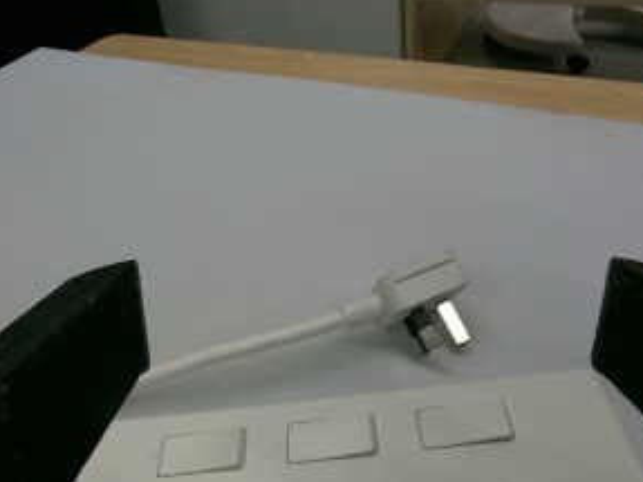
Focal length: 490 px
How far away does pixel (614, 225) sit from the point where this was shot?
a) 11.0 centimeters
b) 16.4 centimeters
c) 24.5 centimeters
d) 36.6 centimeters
c
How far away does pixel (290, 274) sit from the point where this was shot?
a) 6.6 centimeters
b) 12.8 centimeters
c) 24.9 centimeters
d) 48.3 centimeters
c
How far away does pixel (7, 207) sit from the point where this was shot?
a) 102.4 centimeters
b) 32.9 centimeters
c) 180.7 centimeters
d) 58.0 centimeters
b
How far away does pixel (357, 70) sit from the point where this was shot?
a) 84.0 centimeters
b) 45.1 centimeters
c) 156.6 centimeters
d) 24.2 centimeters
b
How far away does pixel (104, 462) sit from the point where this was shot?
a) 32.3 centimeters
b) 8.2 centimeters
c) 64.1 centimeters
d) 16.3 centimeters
d
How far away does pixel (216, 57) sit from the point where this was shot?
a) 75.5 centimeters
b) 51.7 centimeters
b
